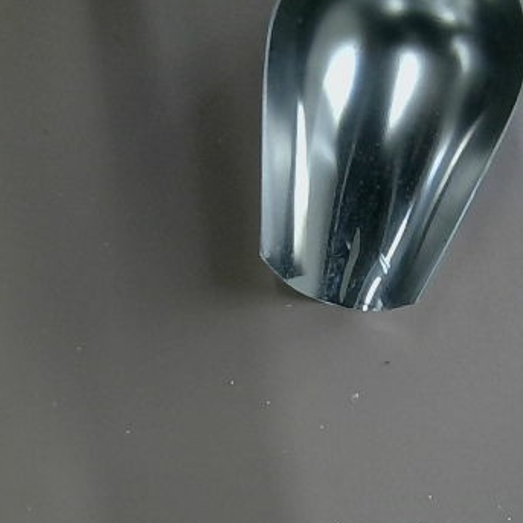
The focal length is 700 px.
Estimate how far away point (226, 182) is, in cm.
30.8
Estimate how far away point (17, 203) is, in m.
0.315
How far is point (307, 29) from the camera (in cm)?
26.7
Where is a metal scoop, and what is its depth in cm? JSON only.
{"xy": [383, 141], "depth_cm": 28.1}
